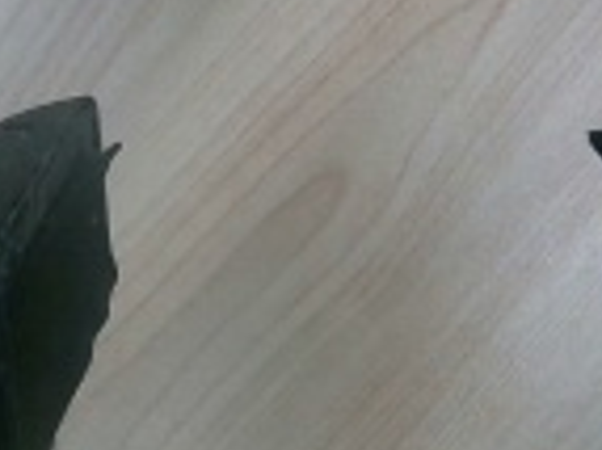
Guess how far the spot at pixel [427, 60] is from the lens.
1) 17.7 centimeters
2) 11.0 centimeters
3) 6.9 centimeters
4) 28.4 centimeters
1
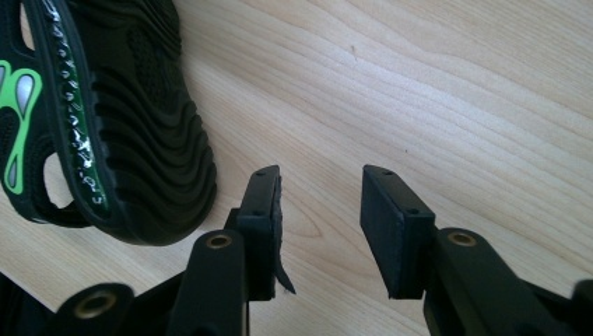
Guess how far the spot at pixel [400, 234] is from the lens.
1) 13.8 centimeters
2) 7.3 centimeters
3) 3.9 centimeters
2
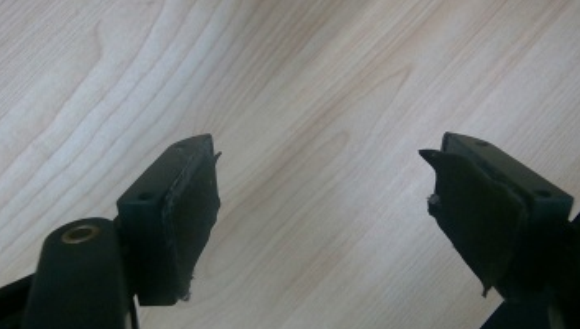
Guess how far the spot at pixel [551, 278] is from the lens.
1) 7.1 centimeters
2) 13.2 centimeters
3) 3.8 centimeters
1
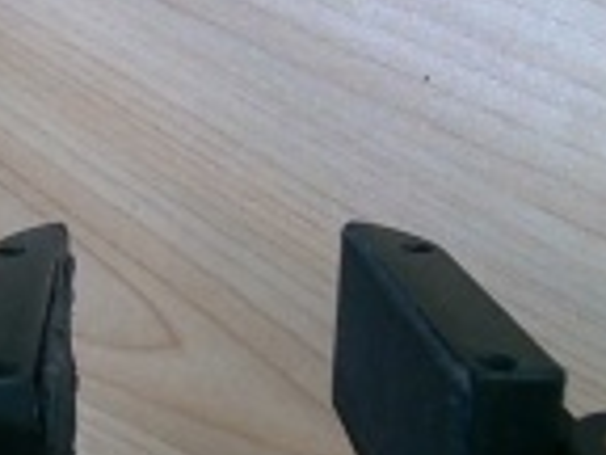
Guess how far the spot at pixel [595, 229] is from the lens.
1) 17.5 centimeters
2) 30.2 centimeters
1
